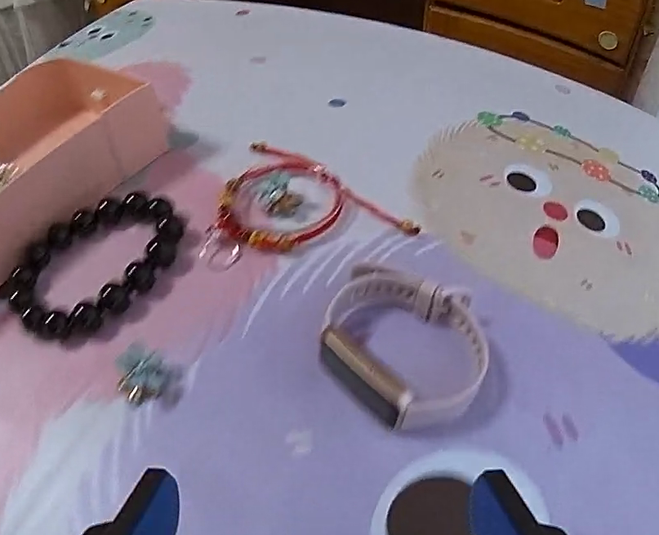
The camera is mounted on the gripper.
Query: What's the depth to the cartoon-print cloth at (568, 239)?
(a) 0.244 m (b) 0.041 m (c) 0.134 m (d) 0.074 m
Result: (a)
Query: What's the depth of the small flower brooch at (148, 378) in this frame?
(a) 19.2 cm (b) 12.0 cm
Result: (a)
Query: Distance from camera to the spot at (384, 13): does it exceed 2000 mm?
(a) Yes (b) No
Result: (b)
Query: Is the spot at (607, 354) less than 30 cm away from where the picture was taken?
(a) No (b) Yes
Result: (b)
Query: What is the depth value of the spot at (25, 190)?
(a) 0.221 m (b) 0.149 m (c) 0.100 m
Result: (a)
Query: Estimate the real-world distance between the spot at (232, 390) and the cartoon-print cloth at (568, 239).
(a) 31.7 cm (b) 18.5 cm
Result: (b)
